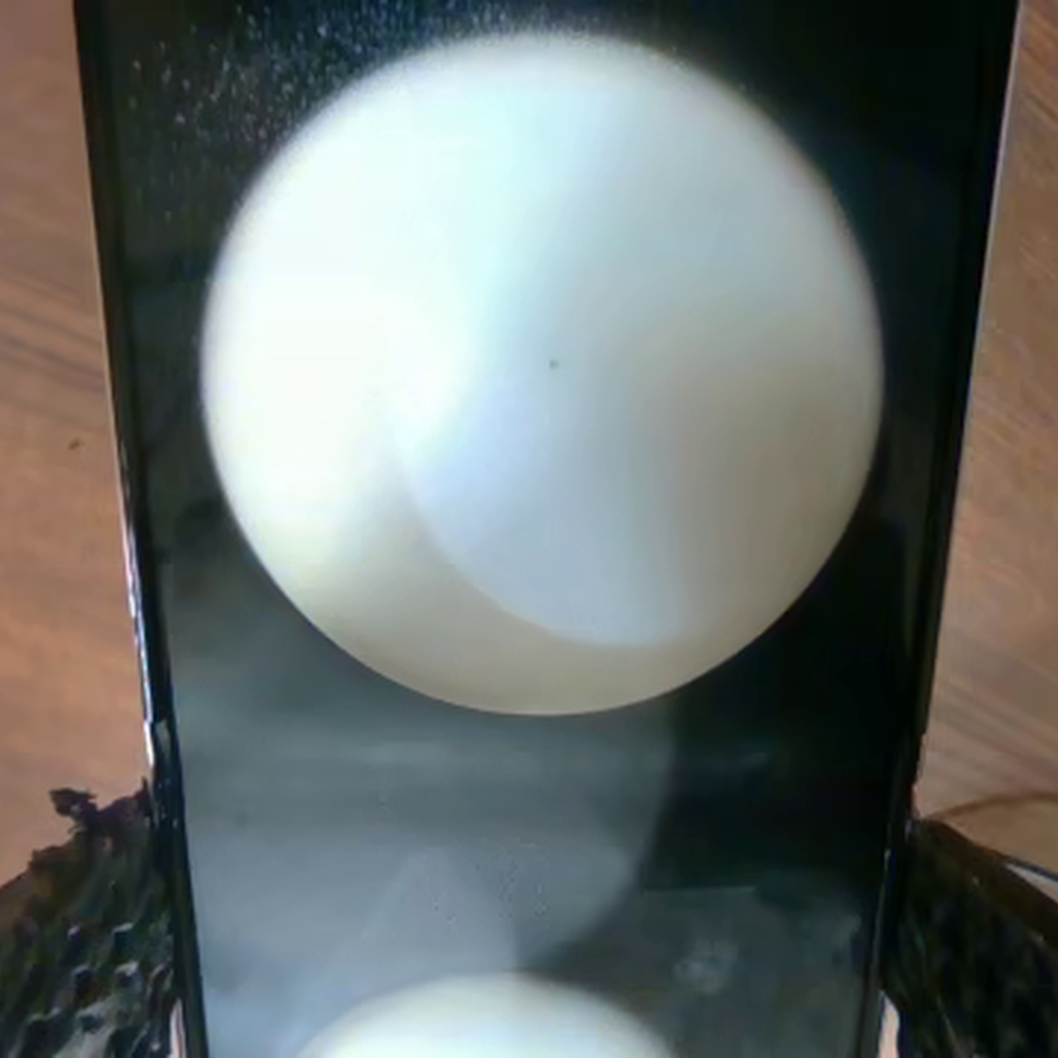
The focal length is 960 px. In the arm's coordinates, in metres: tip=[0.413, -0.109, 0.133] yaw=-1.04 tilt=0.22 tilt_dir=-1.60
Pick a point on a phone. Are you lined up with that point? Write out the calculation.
Phone: at (612, 868)
Spot straight below the gripper: (541, 868)
Gap right in the picture ≈ 0.006 m
Gap up in the picture ≈ 0.006 m
Picture right, in the arm's axes = (cos(yaw), sin(yaw)) = (cos(-1.04), sin(-1.04)) = (0.506, -0.862)
Picture up, in the arm's axes = (-sin(yaw), cos(yaw)) = (0.862, 0.506)
Move = gap right × picture right + gap up × picture up = 0.006 × (0.506, -0.862) + 0.006 × (0.862, 0.506) = (0.008, -0.002) m
New position = tip + move = (0.413, -0.109) + (0.008, -0.002) = (0.421, -0.111) m
Length of the move = √(0.008² + (-0.002)²) = 0.008 m
Lined up (within 0.02 m)? 0.008 < 0.02, so yes
